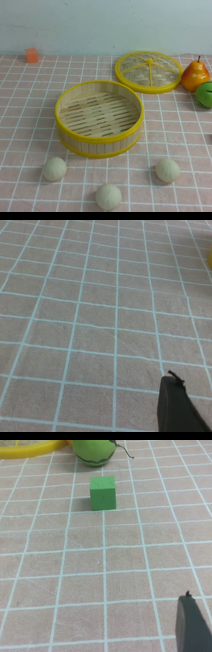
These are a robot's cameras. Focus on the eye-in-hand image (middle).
Give the depth of the spot at pixel (26, 291) relative to the camera. In inches, please. Reply in plain English. From where the picture was taken, the spot at pixel (26, 291) is about 13 inches away.
Give the depth of the spot at pixel (182, 246) relative to the camera. In inches, please. Reply in plain English. From where the picture was taken, the spot at pixel (182, 246) is about 21 inches away.
Give the depth of the spot at pixel (50, 253) relative to the camera. In inches, please. Reply in plain English. From where the picture was taken, the spot at pixel (50, 253) is about 17 inches away.
